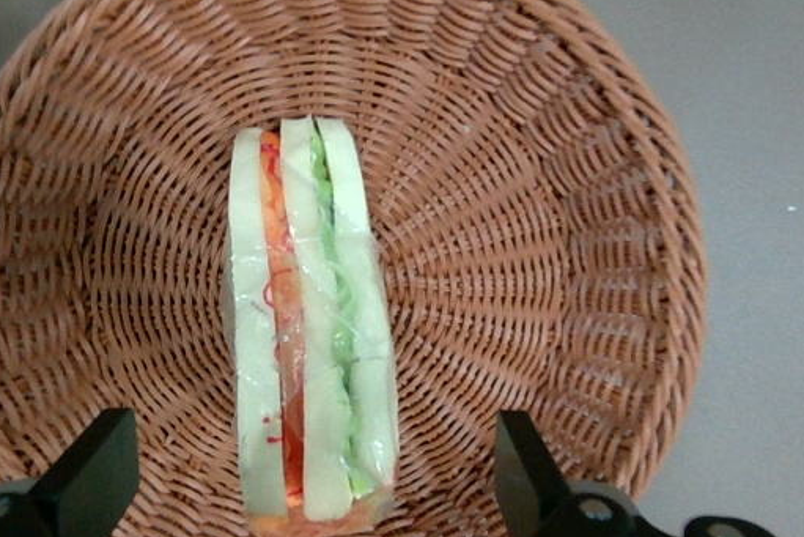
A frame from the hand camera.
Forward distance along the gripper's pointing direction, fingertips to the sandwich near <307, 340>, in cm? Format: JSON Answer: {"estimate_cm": 2.7}
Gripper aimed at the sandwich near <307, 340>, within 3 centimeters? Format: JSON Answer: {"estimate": true}
